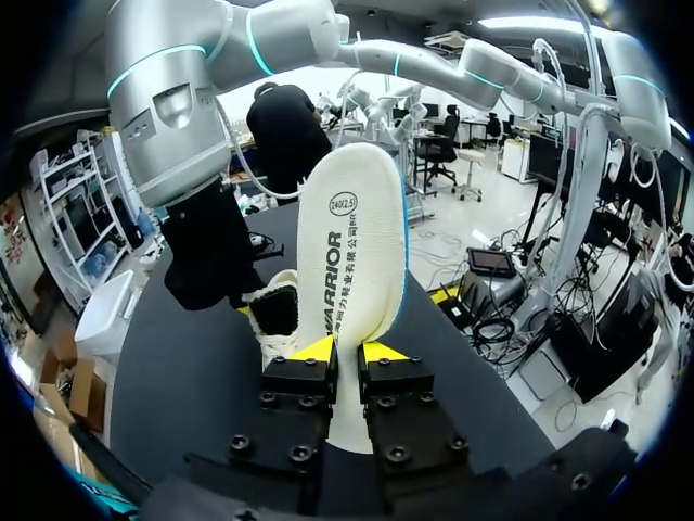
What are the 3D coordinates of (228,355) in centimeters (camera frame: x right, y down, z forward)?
(-19.9, 16.5, 31.3)

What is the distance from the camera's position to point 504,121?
14.158 feet

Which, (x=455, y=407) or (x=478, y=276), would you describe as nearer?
(x=455, y=407)

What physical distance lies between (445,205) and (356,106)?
1504 millimetres

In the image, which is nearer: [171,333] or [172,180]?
[172,180]

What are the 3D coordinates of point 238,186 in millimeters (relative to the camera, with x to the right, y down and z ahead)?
(-779, -483, 1425)

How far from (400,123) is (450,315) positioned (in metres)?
1.689

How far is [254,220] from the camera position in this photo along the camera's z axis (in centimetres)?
69.6

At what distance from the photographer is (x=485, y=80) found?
332 mm

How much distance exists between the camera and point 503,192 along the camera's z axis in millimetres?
2554

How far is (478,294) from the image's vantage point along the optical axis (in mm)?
1000

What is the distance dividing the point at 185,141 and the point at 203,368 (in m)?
0.343

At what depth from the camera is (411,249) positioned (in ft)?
5.770

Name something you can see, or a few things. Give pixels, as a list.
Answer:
- thin insole (352, 249)

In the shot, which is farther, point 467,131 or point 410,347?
point 467,131

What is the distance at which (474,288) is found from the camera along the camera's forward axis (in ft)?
3.361

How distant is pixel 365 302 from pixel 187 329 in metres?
0.430

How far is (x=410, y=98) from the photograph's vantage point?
52.73 inches
